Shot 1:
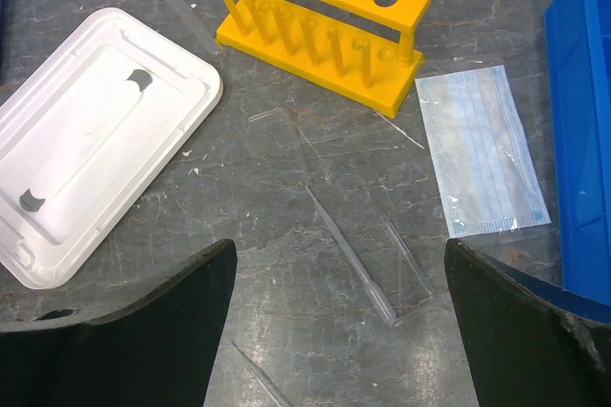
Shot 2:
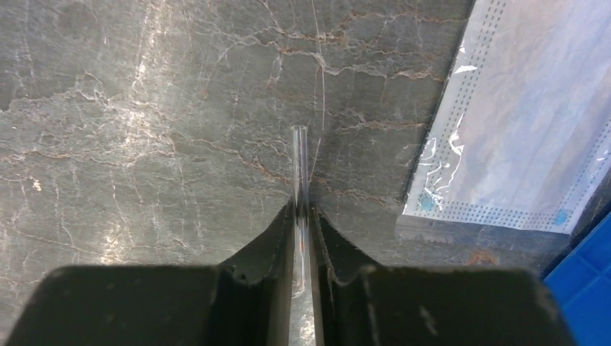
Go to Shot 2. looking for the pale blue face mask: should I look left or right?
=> right
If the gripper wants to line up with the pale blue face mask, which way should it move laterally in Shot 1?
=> right
